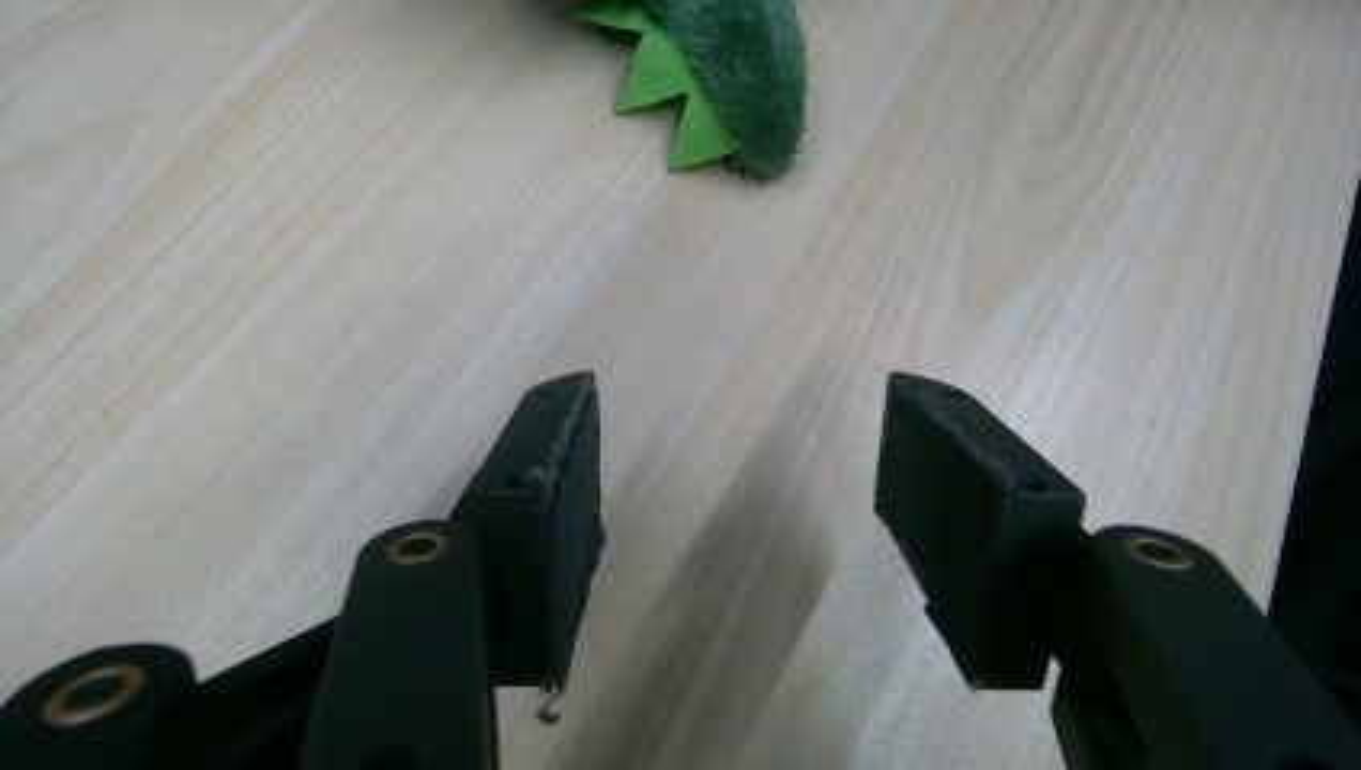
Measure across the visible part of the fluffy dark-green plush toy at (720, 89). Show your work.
True size ≈ 3.9 cm
Edge pixels: (624, 89), (804, 89)
Size in the image = 804 - 624 = 180 px
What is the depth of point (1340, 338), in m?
0.163
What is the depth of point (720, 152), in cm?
14.7
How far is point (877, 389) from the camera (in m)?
0.135
